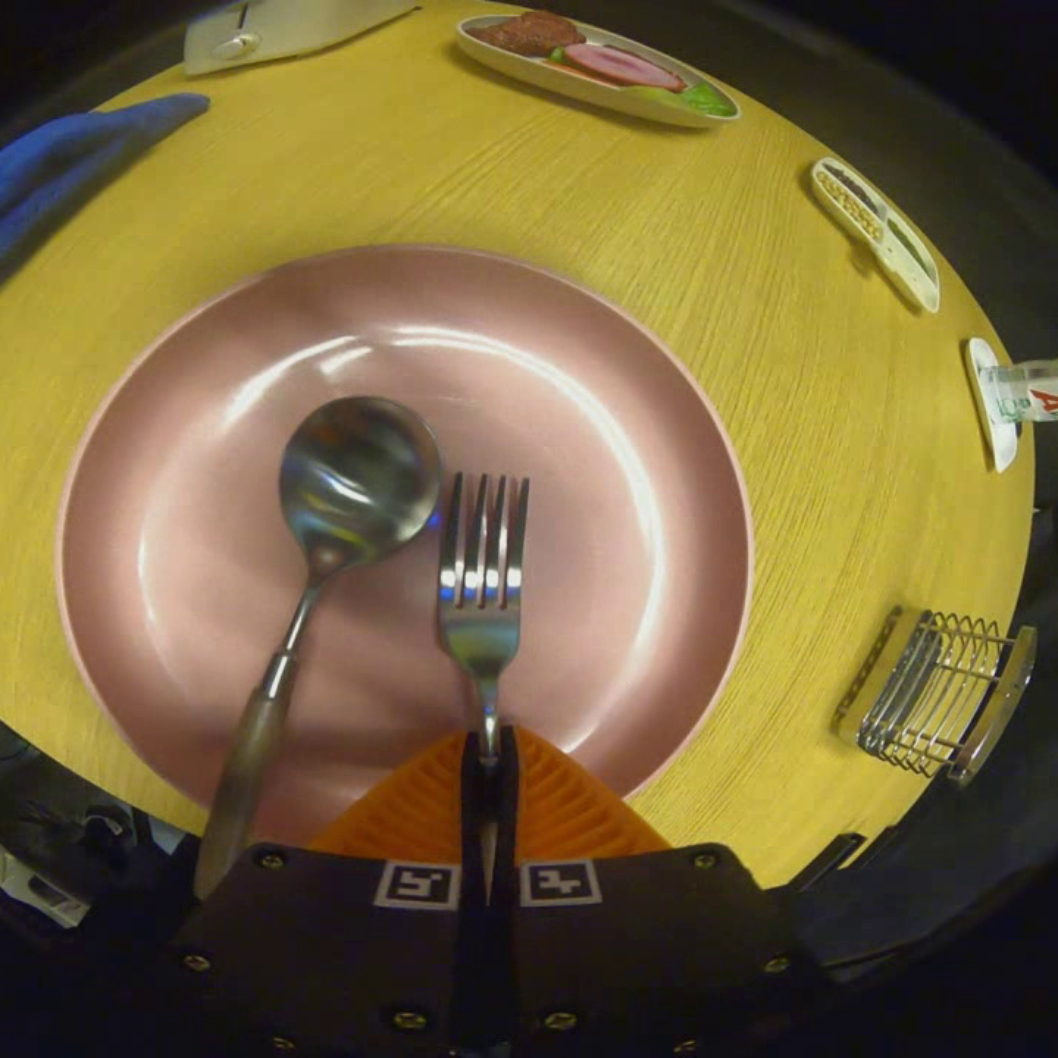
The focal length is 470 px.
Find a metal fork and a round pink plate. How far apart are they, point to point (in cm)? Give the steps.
Metal fork: pixel (481, 570), depth: about 13.1 cm
Round pink plate: pixel (553, 394), depth: about 13.4 cm
Offset in the image plane: about 6.2 cm
Depth offset = 13.4 - 13.1 = 0.3 cm
Total distance = sqrt(offset in the image plane^2 + depth offset^2) = sqrt(6.2^2 + 0.3^2) = 6.2 cm
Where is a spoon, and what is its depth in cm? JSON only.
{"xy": [357, 487], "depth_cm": 10.5}
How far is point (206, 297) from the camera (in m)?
0.11
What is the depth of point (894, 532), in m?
0.20
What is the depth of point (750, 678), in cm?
17.0
